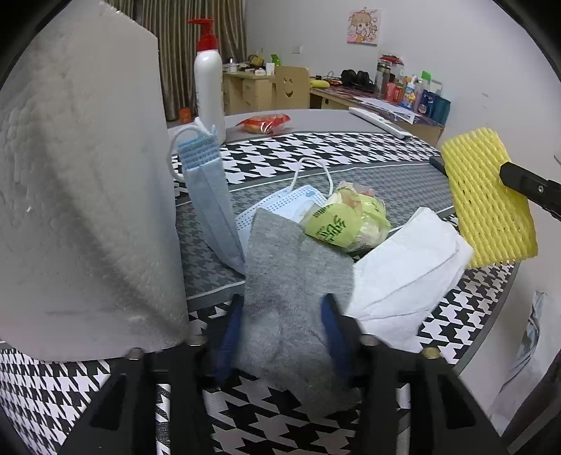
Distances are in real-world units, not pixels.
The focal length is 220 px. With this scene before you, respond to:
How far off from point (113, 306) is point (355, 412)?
12.8 centimetres

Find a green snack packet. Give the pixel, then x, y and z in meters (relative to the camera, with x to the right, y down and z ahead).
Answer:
(345, 221), at (0.039, -0.014, 0.129)

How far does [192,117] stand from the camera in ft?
9.024

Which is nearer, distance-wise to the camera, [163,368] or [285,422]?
[163,368]

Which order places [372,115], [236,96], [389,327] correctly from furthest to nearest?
[236,96]
[372,115]
[389,327]

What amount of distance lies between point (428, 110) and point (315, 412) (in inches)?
49.41

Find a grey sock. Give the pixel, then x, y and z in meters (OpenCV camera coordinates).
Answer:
[294,291], at (0.007, 0.026, 0.116)

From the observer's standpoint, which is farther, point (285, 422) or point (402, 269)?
point (402, 269)

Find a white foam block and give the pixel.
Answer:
(80,196)

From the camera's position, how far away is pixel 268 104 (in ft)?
4.890

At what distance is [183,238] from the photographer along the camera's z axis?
165 mm

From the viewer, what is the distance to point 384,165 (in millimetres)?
275

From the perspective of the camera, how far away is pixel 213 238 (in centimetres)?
12.5

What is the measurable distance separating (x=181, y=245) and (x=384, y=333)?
15.7 cm

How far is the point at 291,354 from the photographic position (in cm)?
10.2

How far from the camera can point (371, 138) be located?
35.3 centimetres

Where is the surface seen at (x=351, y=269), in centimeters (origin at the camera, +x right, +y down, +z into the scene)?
(4.3, 1.6, 12.9)

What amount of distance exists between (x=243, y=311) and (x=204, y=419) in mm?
71

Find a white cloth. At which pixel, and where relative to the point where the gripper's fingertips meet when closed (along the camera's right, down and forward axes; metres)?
(406,273), offset (0.073, -0.017, -0.019)

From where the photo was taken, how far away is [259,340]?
0.106m

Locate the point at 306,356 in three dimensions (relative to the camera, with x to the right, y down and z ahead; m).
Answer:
(0.013, 0.058, 0.100)
